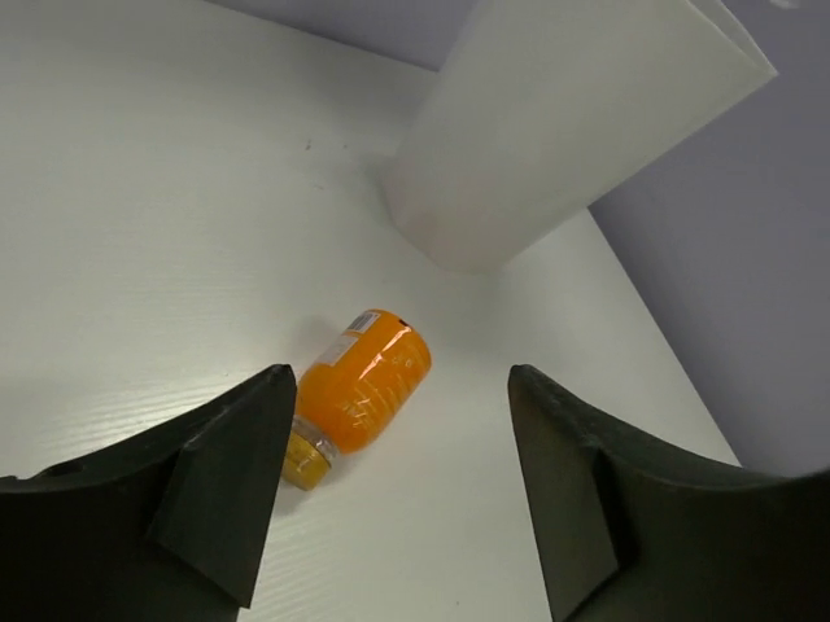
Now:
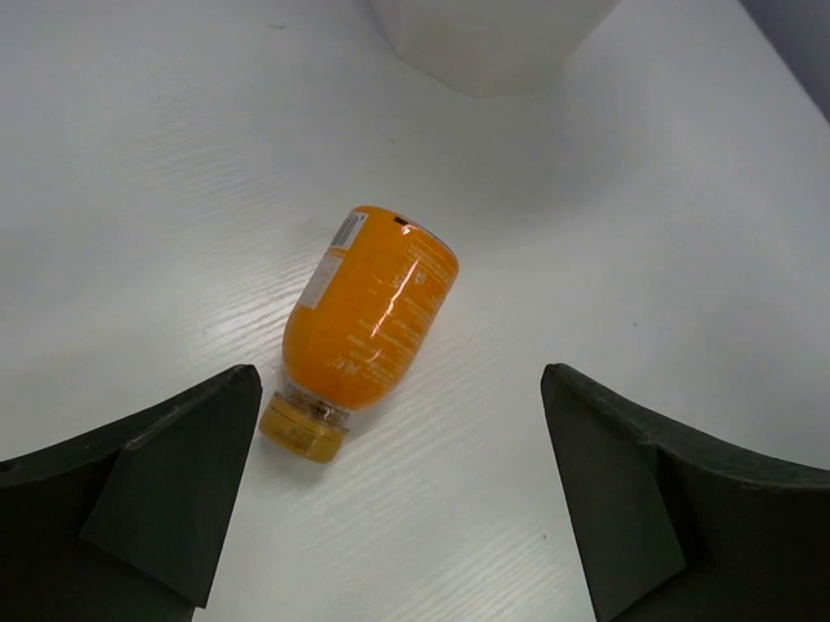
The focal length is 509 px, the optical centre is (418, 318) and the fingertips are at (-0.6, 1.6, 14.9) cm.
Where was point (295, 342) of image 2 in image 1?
[312, 387]
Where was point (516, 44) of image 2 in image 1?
[482, 241]
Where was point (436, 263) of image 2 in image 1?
[420, 357]
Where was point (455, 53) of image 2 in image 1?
[439, 237]
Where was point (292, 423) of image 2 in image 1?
[297, 445]
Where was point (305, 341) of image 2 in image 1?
[322, 386]
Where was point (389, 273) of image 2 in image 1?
[390, 354]
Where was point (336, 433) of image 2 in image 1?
[323, 462]
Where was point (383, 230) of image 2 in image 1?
[389, 325]
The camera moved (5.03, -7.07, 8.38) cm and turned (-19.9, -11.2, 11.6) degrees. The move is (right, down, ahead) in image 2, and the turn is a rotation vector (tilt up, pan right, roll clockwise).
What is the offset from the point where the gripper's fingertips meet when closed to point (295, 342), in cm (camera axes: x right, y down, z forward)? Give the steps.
Match in image 1: (312, 387)
Lens distortion: small
Corrected for the turn = (312, 387) rotated by (19.9, 11.2, -11.6) degrees = (411, 219)
Parallax in y = 219 - 342 = -123 px
Pixels from centre = 219 - 318 = -99 px
Depth = (focal length × move down - pixels from centre × move ahead) / parallax = (509 × (-7.07) - (-99) × 8.38) / (-123) = (-3598.63 - (-829.62)) / (-123) = -2769.01 / (-123) = 22.5 cm
Right of the camera = (x - centre x) × depth / focal length = (295 - 418) × 22.5 / 509 = -5.4 cm
Down from the camera = (y - centre y) × depth / focal length = (342 - 318) × 22.5 / 509 = 1.1 cm
From the fingertips = (right, down, depth) - fingertips = (-5.4, 1.1, 22.5) - (-0.6, 1.6, 14.9) = (-4.8, -0.5, 7.6) cm
Is that point where the fingertips would close? no
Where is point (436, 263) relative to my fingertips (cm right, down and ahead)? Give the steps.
Match in image 1: (420, 357)
Lens distortion: small
Corrected for the turn = (420, 357) rotated by (19.9, 11.2, -11.6) degrees = (513, 164)
Parallax in y = 164 - 263 = -99 px
Pixels from centre = 164 - 318 = -154 px
Depth = (focal length × move down - pixels from centre × move ahead) / parallax = (509 × (-7.07) - (-154) × 8.38) / (-99) = (-3598.63 - (-1290.52)) / (-99) = -2308.11 / (-99) = 23.3 cm
Right of the camera = (x - centre x) × depth / focal length = (436 - 418) × 23.3 / 509 = 0.8 cm
Down from the camera = (y - centre y) × depth / focal length = (263 - 318) × 23.3 / 509 = -2.5 cm
From the fingertips = (right, down, depth) - fingertips = (0.8, -2.5, 23.3) - (-0.6, 1.6, 14.9) = (1.4, -4.1, 8.4) cm
Is that point where the fingertips would close? no
